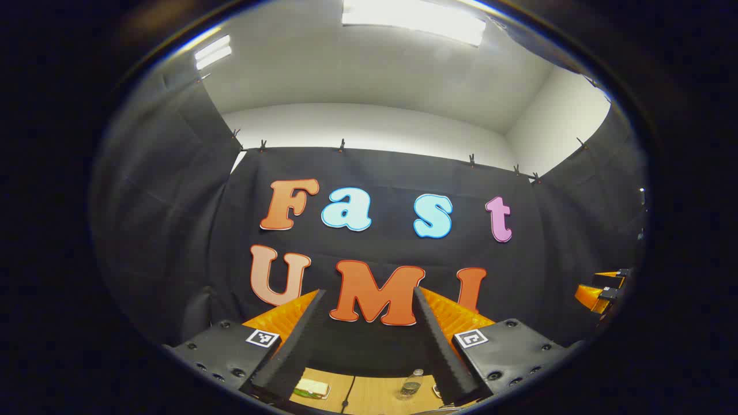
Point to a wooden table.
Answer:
(375, 397)

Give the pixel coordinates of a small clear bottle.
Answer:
(410, 384)

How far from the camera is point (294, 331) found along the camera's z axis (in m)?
0.071

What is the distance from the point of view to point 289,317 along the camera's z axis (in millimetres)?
84

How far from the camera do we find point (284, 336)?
6.5cm

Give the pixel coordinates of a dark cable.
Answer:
(345, 400)
